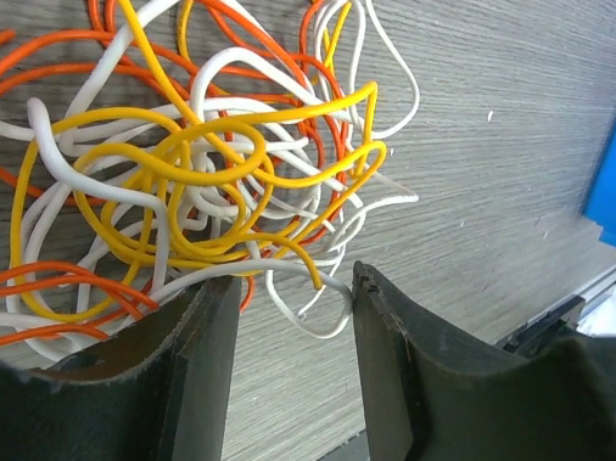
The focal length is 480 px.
the point at (225, 450) vs the point at (603, 46), which is further away
Answer: the point at (603, 46)
How far away does the point at (591, 123) sit from the point where this was shot, in metres?
Answer: 0.362 m
Give me the depth of the point at (508, 79). Give it in metres.
Answer: 0.244 m
The point at (593, 296) — depth, in metres?
Answer: 0.639 m
Which lies at the greater depth: the point at (88, 130) or the point at (426, 436)?
Answer: the point at (88, 130)
What distance separates the point at (88, 130) from the point at (508, 79), in metres?
Answer: 0.215 m
What's the as-the-crow-flies distance from the point at (426, 436) to the point at (225, 450), in metres?
Answer: 0.156 m
Using depth, how far is the point at (603, 46) from the point at (593, 296), in metres?
Answer: 0.425 m
